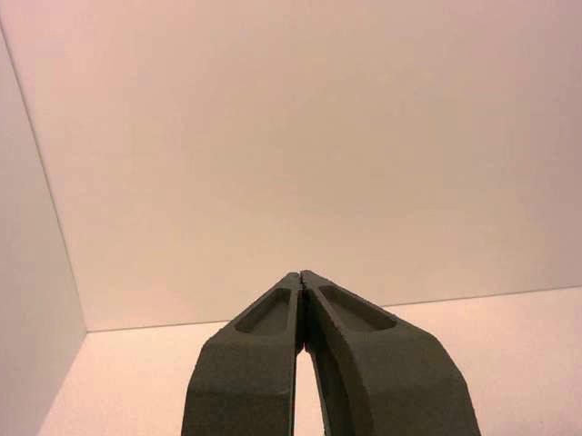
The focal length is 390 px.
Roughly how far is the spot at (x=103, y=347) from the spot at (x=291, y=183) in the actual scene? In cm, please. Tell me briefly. Roughly 37.5 centimetres in a straight line.
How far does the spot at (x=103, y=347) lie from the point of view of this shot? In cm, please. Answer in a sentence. The spot at (x=103, y=347) sits about 57.7 centimetres away.
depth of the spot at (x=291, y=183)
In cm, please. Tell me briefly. Looks like 53.0 centimetres.
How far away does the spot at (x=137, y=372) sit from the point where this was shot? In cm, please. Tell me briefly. Roughly 53.6 centimetres.
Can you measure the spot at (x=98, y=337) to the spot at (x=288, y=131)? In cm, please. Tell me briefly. approx 42.8 centimetres
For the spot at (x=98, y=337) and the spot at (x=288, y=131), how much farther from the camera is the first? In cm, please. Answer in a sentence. The spot at (x=98, y=337) is 9.3 centimetres farther back.
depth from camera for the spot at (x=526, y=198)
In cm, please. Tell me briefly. About 57.4 centimetres from the camera.
